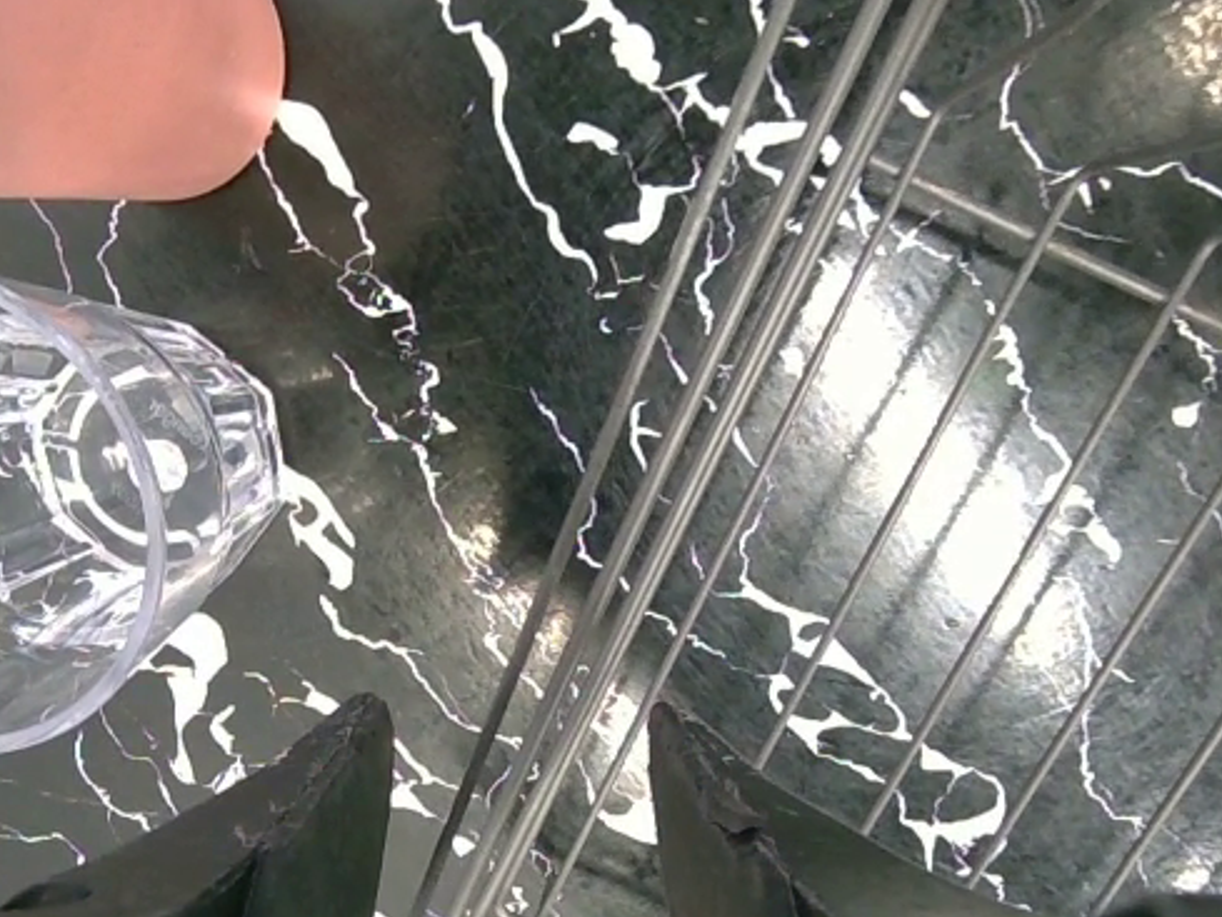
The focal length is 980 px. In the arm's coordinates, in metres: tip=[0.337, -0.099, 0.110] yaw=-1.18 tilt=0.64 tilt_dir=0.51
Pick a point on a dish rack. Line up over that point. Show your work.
Dish rack: pixel (773, 283)
Where the gripper would land: (562, 581)
Gap right in the image: about 0.047 m
Gap up in the image: about 0.072 m
Image right, in the arm's axes = (cos(yaw), sin(yaw)) = (cos(-1.18), sin(-1.18)) = (0.381, -0.925)
Image up, in the arm's axes = (-sin(yaw), cos(yaw)) = (0.925, 0.381)
Move = gap right * image right + gap up * image up = 0.047 * (0.381, -0.925) + 0.072 * (0.925, 0.381) = (0.085, -0.016) m
New position = tip + move = (0.337, -0.099) + (0.085, -0.016) = (0.422, -0.115) m
Length of the move = sqrt(0.085^2 + (-0.016)^2) = 0.086 m
Lined up to begin with (within 0.02 m)? 0.086 >= 0.02, so no
